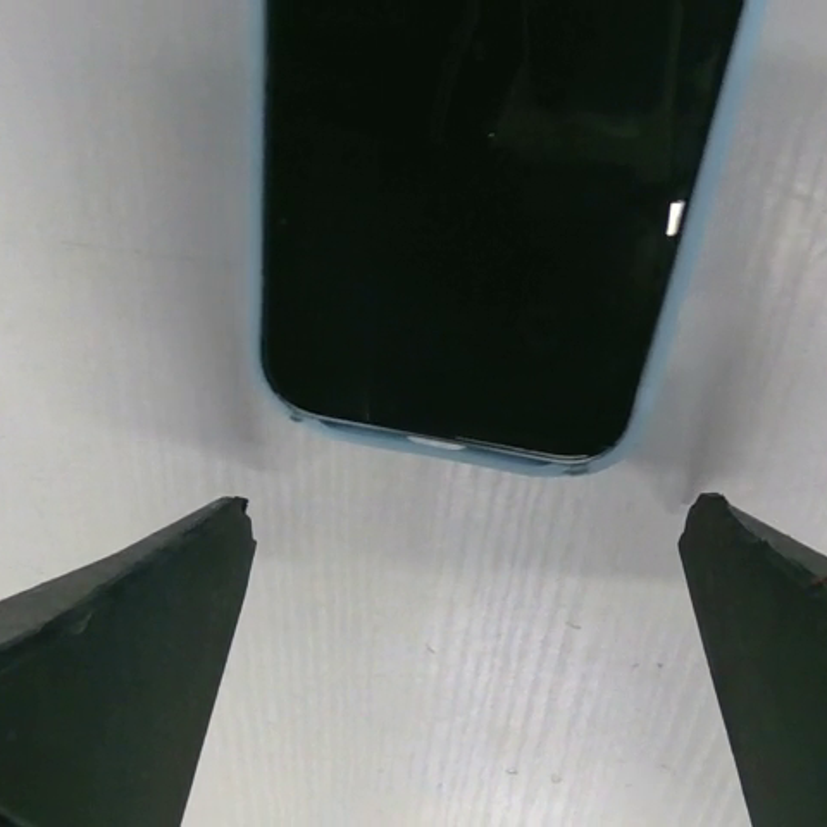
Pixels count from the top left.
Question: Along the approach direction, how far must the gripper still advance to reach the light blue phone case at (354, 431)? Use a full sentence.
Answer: The gripper's remaining advance to be level with the light blue phone case is 10 mm.

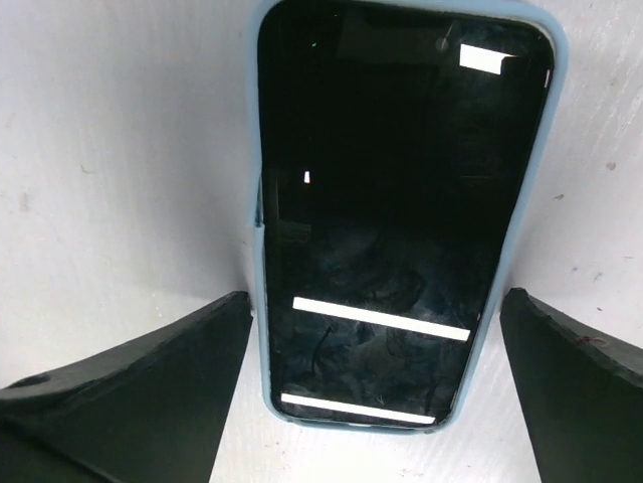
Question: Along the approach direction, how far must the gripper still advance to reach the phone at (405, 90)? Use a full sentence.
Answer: The gripper's remaining advance to be level with the phone is 15 mm.

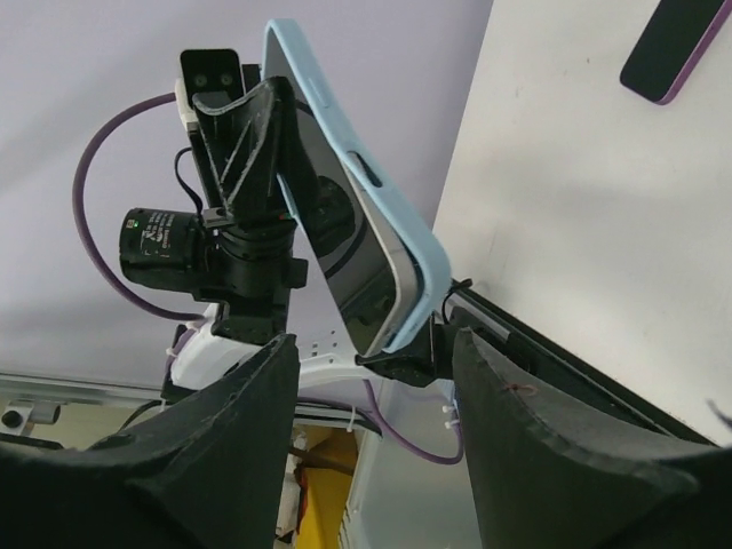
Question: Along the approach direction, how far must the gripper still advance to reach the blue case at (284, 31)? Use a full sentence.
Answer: The gripper's remaining advance to be level with the blue case is 139 mm.

